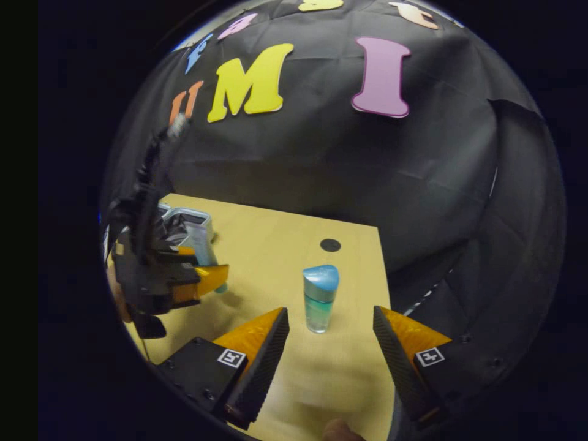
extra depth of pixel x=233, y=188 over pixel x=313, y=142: 0.179 metres
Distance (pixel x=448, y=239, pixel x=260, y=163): 0.773 metres
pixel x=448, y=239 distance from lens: 0.604 metres
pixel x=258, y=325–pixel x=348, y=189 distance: 0.601 metres
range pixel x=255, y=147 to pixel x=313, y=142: 0.212 metres
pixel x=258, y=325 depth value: 0.112 metres
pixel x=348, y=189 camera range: 0.643 metres
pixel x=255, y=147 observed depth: 0.670 metres
